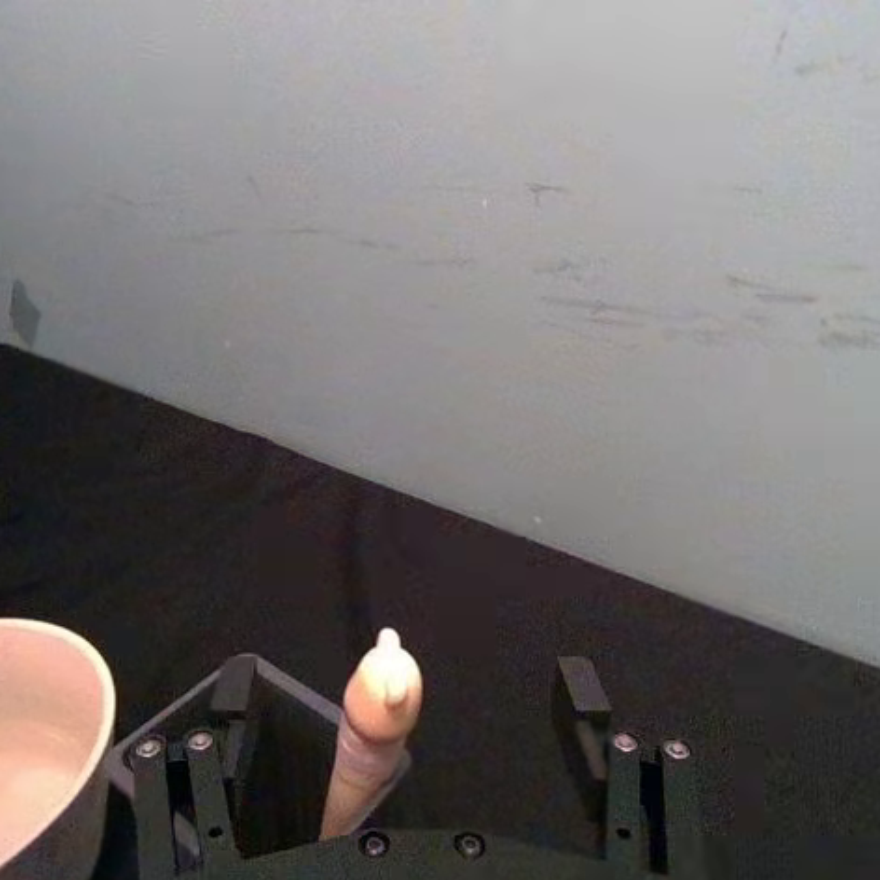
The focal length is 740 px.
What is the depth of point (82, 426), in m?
0.657
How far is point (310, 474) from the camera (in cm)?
56.2
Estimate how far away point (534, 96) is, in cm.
37.8
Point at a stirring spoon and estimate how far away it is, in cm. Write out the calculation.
Location: (373, 744)
Opposite edges: (339, 730), (406, 743)
Span in pixels = sqrt((406 - 339)^2 + (743 - 730)^2) = 68 px
True span: about 1.6 cm
Distance from the camera = focal length * true span / span in pixels = 740 * 1.6 / 68 = 17.4 cm
